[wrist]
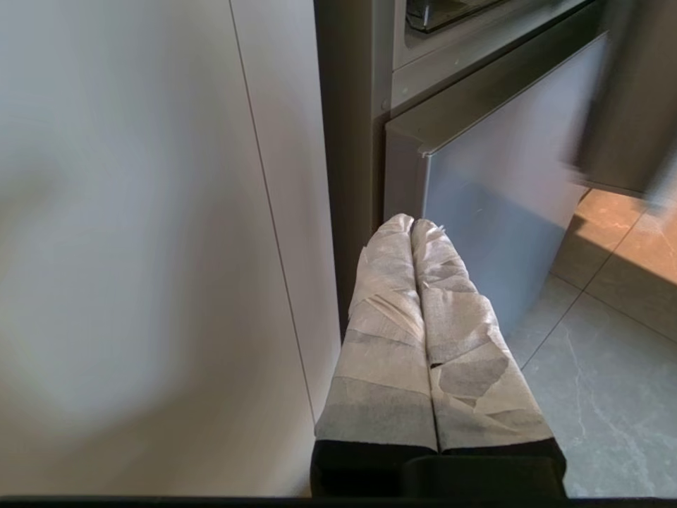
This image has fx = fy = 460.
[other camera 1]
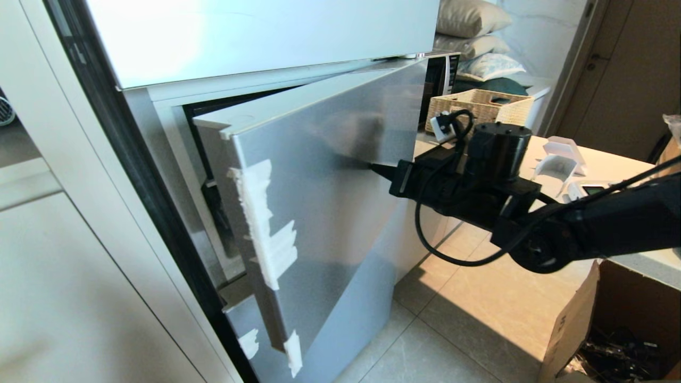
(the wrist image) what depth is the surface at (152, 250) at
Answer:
Approximately 32.8 centimeters.
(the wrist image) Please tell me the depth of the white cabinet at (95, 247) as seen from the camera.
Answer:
Approximately 29.4 centimeters.
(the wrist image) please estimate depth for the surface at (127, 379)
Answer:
Approximately 37.1 centimeters.
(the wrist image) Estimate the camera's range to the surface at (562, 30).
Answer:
Approximately 56.7 centimeters.
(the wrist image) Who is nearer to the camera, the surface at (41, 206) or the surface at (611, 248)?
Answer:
The surface at (41, 206).
